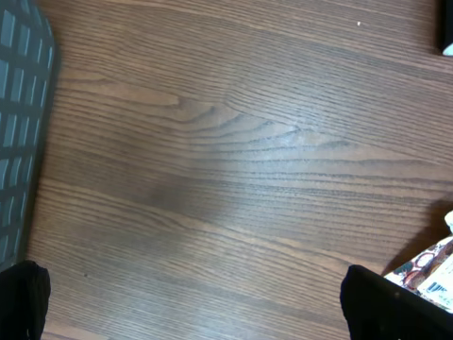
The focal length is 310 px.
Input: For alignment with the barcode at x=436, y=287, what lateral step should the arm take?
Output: 0.244 metres to the right
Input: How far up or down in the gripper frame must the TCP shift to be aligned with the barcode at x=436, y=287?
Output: 0.164 metres down
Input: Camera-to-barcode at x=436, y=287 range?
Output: 0.301 metres
